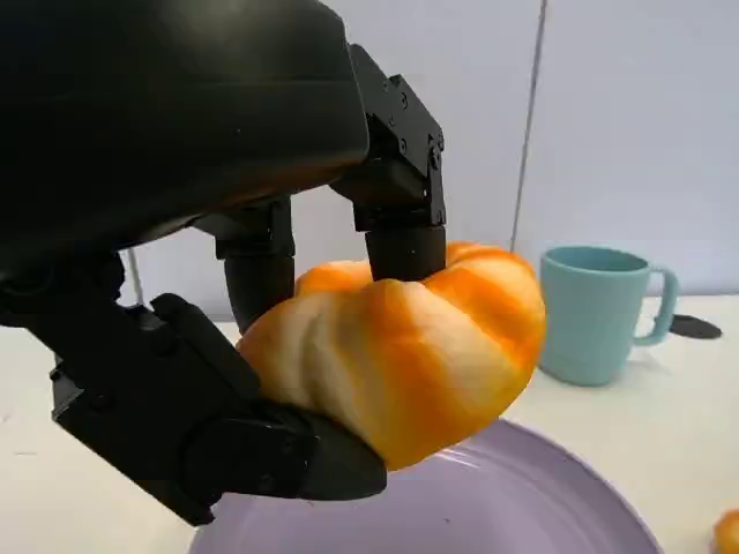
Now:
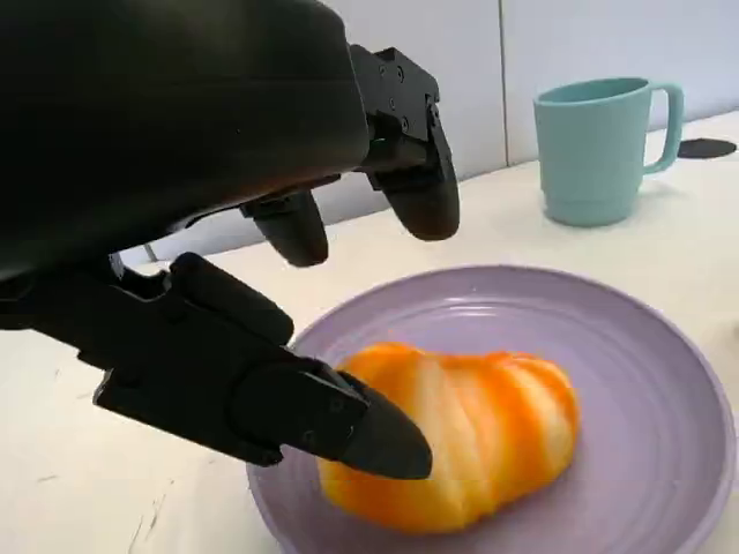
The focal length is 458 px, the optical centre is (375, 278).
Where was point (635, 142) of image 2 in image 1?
[629, 316]
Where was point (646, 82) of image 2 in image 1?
[646, 264]
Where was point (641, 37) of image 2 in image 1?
[645, 216]
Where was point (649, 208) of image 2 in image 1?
[634, 377]
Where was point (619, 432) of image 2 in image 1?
out of view
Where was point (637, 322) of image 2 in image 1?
[611, 506]
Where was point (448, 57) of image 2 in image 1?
[471, 195]
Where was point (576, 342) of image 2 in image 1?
[548, 510]
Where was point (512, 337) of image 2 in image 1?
[485, 490]
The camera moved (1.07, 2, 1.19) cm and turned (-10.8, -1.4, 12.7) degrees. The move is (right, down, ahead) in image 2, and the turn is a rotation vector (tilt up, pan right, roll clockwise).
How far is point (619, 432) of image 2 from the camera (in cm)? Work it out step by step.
In image 1: out of view, so can't triangulate
Estimated depth ≈ 19.6 cm
